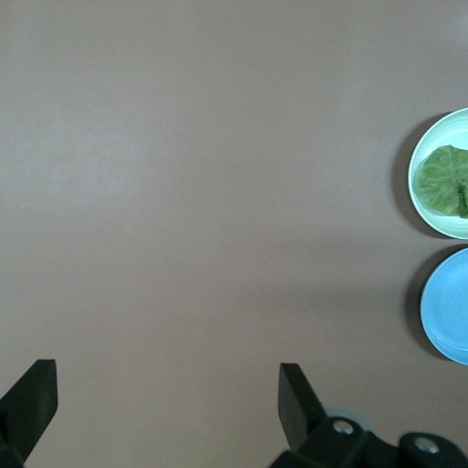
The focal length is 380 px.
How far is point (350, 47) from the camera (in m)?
0.584
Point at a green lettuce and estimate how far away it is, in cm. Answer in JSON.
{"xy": [454, 184], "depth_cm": 58.6}
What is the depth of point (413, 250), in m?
0.618
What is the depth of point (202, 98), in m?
0.599
